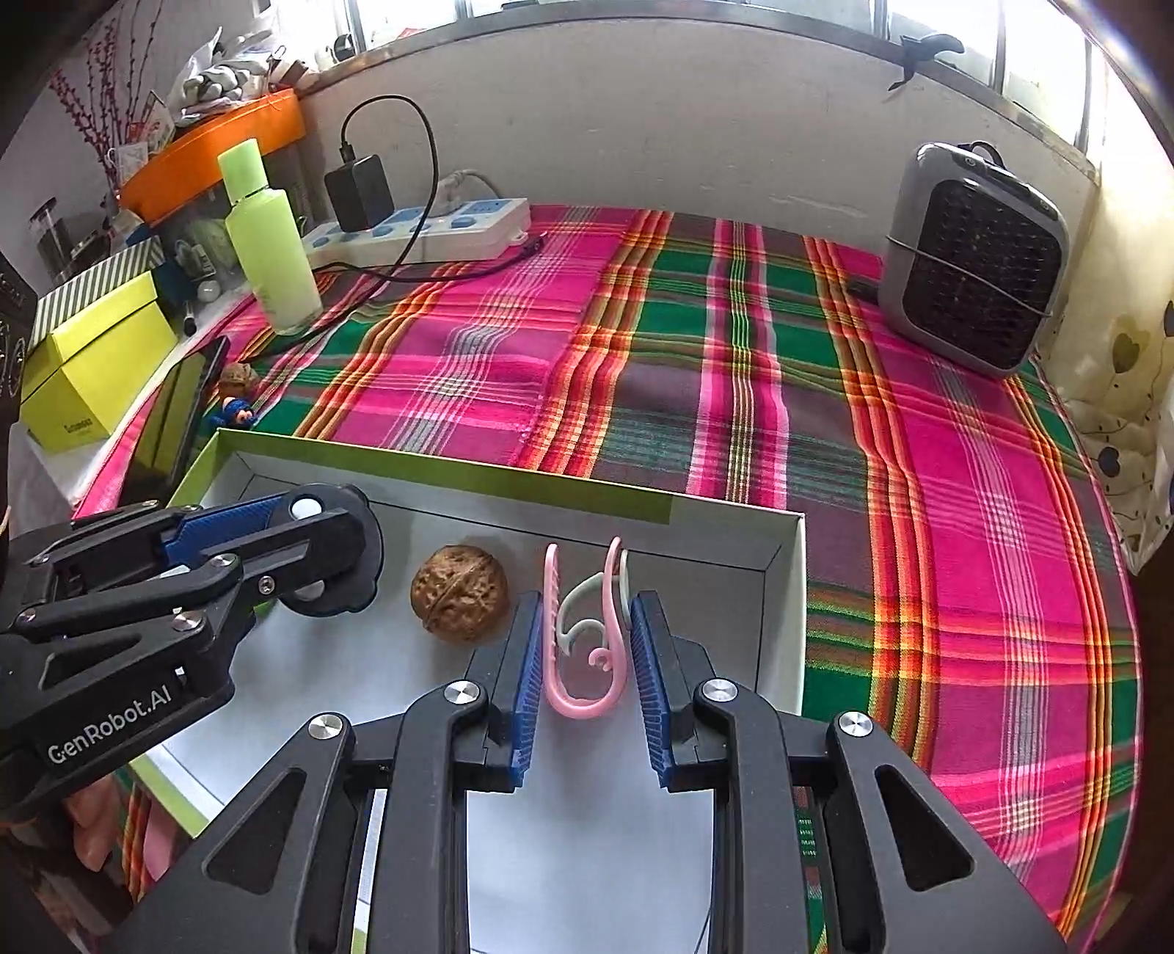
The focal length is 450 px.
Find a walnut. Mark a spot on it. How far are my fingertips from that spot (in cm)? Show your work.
Where the fingertips would meet: at (587, 617), depth ≈ 12.9 cm
Walnut: at (458, 588), depth ≈ 12.2 cm
Ahead = object depth - fingertip depth = 12.2 - 12.9 = -0.7 cm
Right of the fingertips ≈ -3.6 cm
Down from the fingertips ≈ -1.0 cm
Straight-line distance = sqrt(ahead^2 + right^2 + down^2) = sqrt((-0.7)^2 + (-3.6)^2 + (-1.0)^2) = 3.8 cm
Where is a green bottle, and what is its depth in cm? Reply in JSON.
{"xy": [263, 230], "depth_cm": 20.3}
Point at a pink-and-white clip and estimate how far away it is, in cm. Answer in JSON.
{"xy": [609, 657], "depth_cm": 10.8}
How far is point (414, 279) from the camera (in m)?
0.268
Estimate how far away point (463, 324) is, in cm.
24.0
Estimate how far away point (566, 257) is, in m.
0.285
